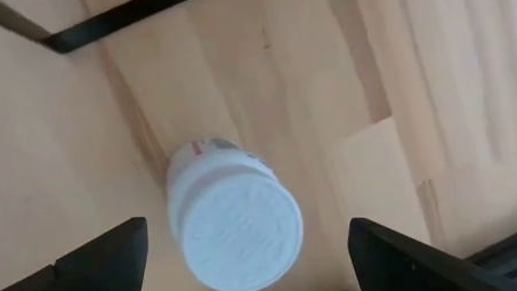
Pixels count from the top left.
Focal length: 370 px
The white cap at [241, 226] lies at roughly 11.0 cm from the camera.
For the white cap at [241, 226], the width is 3.7 cm.
